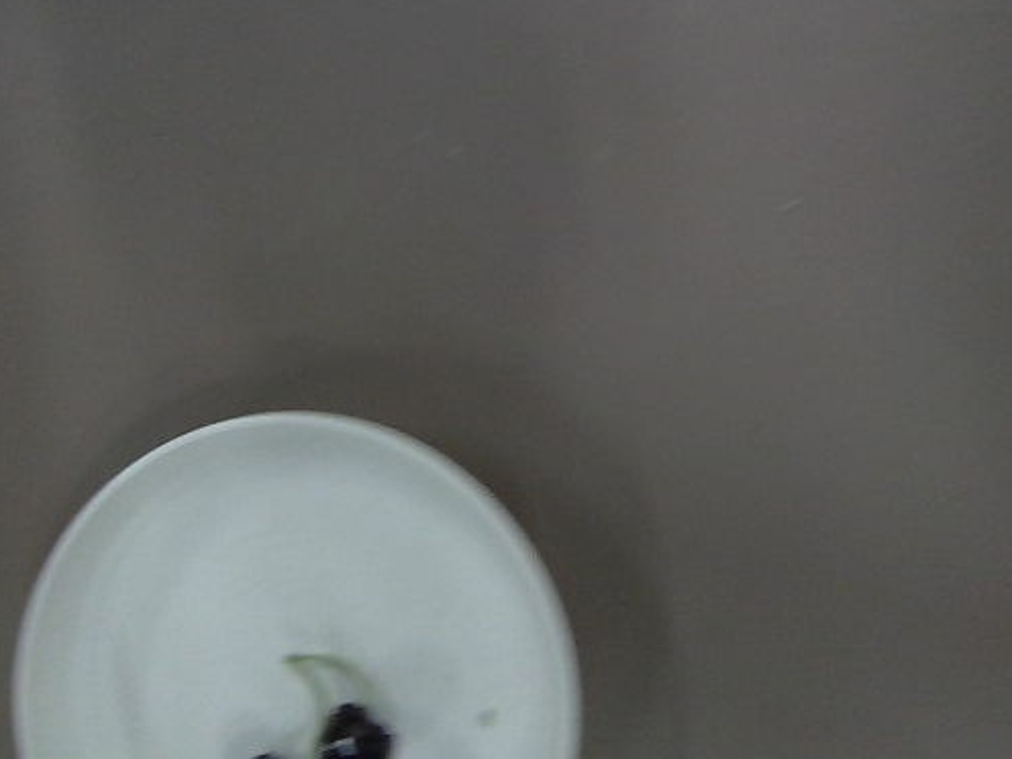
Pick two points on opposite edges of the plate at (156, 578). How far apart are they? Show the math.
Physical size ≈ 18.0 cm
Edges: (35, 585), (551, 585)
Size in pixels = 551 - 35 = 516 px
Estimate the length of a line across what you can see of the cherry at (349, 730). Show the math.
Physical size ≈ 2.2 cm
Edges: (323, 730), (386, 730)
Size in pixels = 386 - 323 = 63 px
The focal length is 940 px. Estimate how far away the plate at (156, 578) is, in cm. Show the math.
Depth = focal length · physical size / size in pixels = 940 · 18.0 / 516 = 32.8 cm
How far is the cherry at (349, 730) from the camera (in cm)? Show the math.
Depth = focal length · physical size / size in pixels = 940 · 2.2 / 63 = 32.8 cm
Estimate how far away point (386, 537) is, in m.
0.338
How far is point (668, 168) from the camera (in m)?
0.330
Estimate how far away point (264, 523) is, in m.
0.344
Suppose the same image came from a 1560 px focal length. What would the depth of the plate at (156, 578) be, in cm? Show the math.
Depth = focal length · physical size / size in pixels = 1560 · 18.0 / 516 = 54.4 cm
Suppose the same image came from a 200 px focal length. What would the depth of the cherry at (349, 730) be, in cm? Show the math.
Depth = focal length · physical size / size in pixels = 200 · 2.2 / 63 = 7.0 cm
